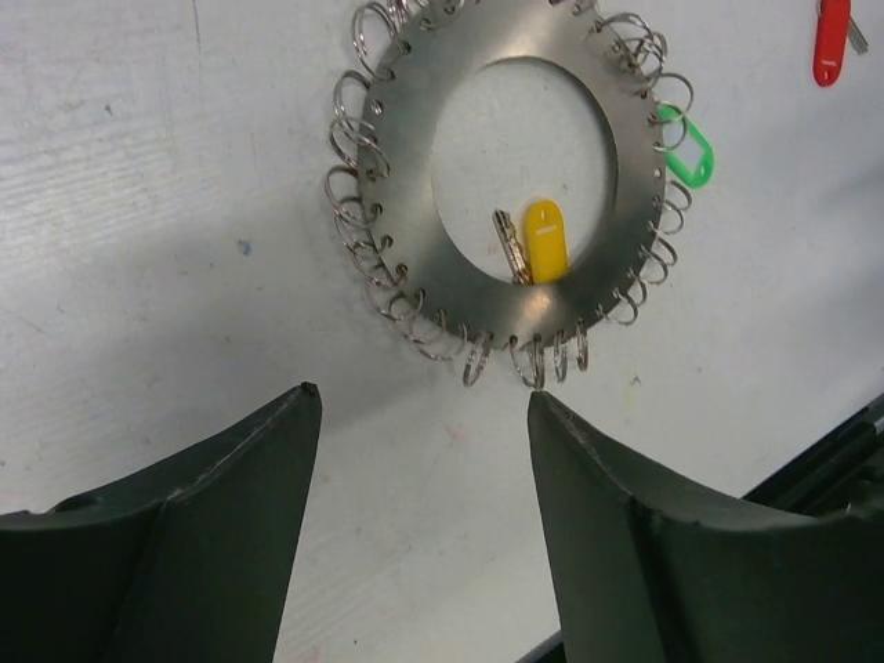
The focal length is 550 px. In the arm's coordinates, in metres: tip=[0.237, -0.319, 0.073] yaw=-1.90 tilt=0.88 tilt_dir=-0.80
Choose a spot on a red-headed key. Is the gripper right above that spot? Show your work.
Red-headed key: at (833, 28)
Spot straight below the gripper: (354, 367)
Error right in the picture ≈ 0.263 m
Error up in the picture ≈ 0.166 m
Picture right, in the arm's axes = (cos(yaw), sin(yaw)) = (cos(-1.90), sin(-1.90)) = (-0.323, -0.946)
Picture up, in the arm's axes = (-sin(yaw), cos(yaw)) = (0.946, -0.323)
Move = error right × picture right + error up × picture up = 0.263 × (-0.323, -0.946) + 0.166 × (0.946, -0.323) = (0.072, -0.302) m
Target = tip + move = (0.237, -0.319) + (0.072, -0.302) = (0.309, -0.621) m
Distance to move = √(0.072² + (-0.302)²) = 0.310 m
Lined up (within 0.02 m)? 0.310 ≥ 0.02, so no
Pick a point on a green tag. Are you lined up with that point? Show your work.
Green tag: at (695, 178)
Spot straight below the gripper: (354, 367)
Error right in the picture ≈ 0.170 m
Error up in the picture ≈ 0.080 m
Picture right, in the arm's axes = (cos(yaw), sin(yaw)) = (cos(-1.90), sin(-1.90)) = (-0.323, -0.946)
Picture up, in the arm's axes = (-sin(yaw), cos(yaw)) = (0.946, -0.323)
Move = error right × picture right + error up × picture up = 0.170 × (-0.323, -0.946) + 0.080 × (0.946, -0.323) = (0.021, -0.187) m
Target = tip + move = (0.237, -0.319) + (0.021, -0.187) = (0.258, -0.506) m
Distance to move = √(0.021² + (-0.187)²) = 0.188 m
Lined up (within 0.02 m)? 0.188 ≥ 0.02, so no
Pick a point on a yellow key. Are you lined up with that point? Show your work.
Yellow key: at (544, 221)
Spot straight below the gripper: (354, 367)
Error right in the picture ≈ 0.079 m
Error up in the picture ≈ 0.056 m
Picture right, in the arm's axes = (cos(yaw), sin(yaw)) = (cos(-1.90), sin(-1.90)) = (-0.323, -0.946)
Picture up, in the arm's axes = (-sin(yaw), cos(yaw)) = (0.946, -0.323)
Move = error right × picture right + error up × picture up = 0.079 × (-0.323, -0.946) + 0.056 × (0.946, -0.323) = (0.027, -0.093) m
Target = tip + move = (0.237, -0.319) + (0.027, -0.093) = (0.264, -0.412) m
Distance to move = √(0.027² + (-0.093)²) = 0.097 m
Lined up (within 0.02 m)? 0.097 ≥ 0.02, so no
